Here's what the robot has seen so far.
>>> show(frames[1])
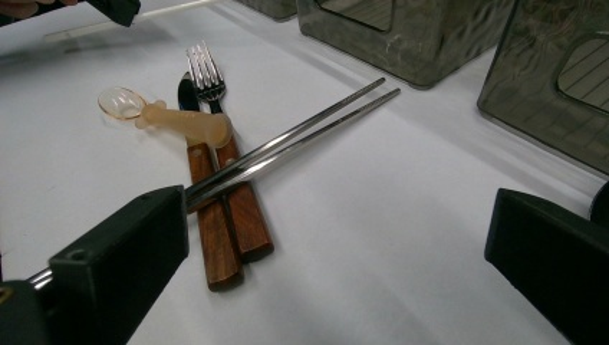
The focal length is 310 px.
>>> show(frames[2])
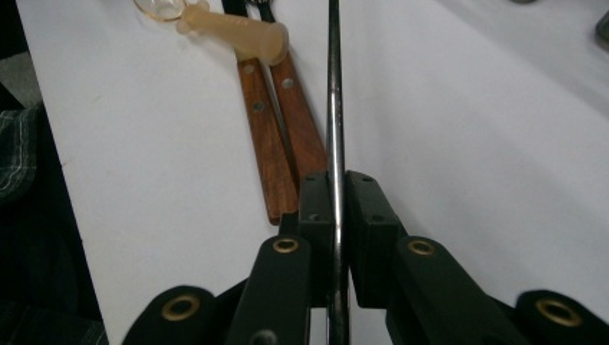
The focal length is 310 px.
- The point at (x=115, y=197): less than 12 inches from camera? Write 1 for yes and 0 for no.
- 1
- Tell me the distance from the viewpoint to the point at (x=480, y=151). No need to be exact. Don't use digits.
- Five inches
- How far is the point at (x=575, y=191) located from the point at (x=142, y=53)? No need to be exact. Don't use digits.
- Ten inches
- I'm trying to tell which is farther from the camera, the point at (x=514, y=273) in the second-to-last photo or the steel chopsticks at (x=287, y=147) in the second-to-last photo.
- The steel chopsticks at (x=287, y=147) in the second-to-last photo
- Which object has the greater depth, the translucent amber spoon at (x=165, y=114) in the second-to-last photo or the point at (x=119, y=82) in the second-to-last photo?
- The point at (x=119, y=82) in the second-to-last photo
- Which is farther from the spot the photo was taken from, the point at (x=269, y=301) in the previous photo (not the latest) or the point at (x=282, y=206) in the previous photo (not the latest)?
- The point at (x=282, y=206) in the previous photo (not the latest)
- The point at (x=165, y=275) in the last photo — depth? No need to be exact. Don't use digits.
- Five inches
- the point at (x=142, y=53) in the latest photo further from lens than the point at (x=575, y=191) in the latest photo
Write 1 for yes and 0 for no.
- 1
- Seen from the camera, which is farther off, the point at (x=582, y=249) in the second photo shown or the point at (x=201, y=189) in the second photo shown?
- The point at (x=201, y=189) in the second photo shown
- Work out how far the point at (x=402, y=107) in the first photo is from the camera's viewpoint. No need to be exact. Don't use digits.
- Eight inches
